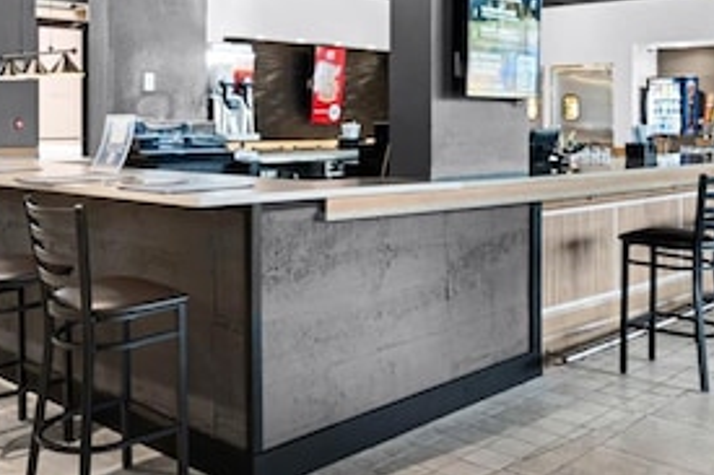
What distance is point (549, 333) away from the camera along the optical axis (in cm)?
542

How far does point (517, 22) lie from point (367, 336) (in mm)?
1804

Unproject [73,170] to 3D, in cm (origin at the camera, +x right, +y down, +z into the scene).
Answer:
(-157, -37, 478)

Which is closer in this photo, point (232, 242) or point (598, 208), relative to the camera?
point (232, 242)

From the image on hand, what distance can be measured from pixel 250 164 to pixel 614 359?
7.83 feet

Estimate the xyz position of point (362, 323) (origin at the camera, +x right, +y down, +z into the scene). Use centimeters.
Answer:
(1, 35, 383)

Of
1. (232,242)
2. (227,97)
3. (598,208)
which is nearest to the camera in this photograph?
(232,242)

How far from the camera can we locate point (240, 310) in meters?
3.39

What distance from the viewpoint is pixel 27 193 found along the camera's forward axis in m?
4.26

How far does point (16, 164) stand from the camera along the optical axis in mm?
5164

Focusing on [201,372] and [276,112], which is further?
[276,112]

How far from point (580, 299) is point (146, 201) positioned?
3208mm

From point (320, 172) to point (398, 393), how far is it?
2.38 metres

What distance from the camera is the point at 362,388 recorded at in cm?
387

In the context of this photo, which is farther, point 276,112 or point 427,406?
point 276,112

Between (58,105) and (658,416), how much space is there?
1268 centimetres

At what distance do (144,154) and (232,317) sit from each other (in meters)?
1.79

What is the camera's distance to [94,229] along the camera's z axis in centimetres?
403

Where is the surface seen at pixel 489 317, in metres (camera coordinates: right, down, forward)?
(0.63, 0.38, 4.58)

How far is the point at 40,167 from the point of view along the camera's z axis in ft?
16.2

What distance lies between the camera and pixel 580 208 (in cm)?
553

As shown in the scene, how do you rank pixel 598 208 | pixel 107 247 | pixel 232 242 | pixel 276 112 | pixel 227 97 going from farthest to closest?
pixel 276 112
pixel 227 97
pixel 598 208
pixel 107 247
pixel 232 242

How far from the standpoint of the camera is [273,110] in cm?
1137
